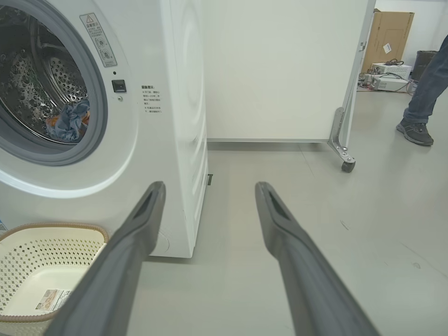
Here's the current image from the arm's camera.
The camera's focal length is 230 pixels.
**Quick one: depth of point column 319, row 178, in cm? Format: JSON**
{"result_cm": 102.0}

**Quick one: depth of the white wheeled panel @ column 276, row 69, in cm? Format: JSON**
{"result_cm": 99.4}

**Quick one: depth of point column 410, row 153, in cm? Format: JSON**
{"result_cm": 121.2}

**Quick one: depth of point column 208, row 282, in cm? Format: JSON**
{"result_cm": 58.2}

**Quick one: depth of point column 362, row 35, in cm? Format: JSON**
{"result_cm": 92.4}

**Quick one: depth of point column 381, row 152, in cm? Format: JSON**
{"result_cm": 122.6}

